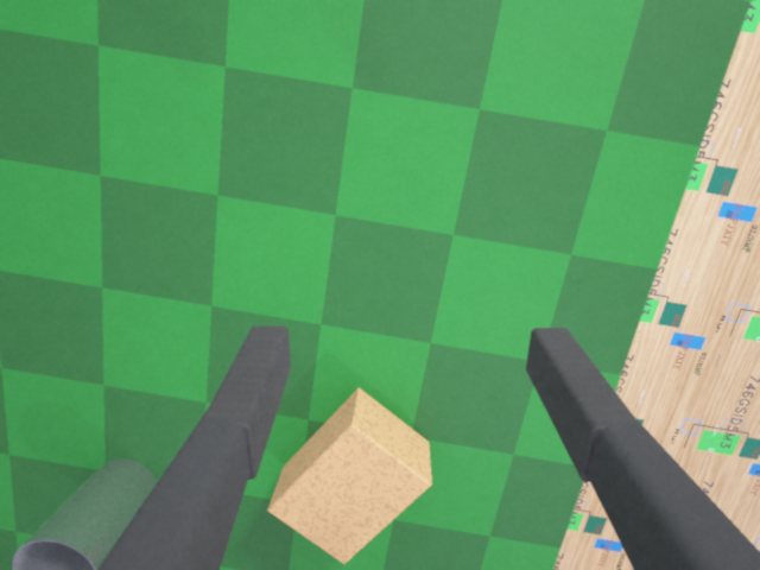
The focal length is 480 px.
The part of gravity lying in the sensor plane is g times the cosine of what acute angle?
about 73°
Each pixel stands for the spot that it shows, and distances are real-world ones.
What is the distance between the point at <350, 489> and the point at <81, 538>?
about 130 mm
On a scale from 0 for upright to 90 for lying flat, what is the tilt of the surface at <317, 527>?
about 90°
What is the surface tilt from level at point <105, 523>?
about 89°
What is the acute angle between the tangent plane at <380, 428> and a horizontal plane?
about 90°
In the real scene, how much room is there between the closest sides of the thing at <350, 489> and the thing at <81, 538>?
about 77 mm
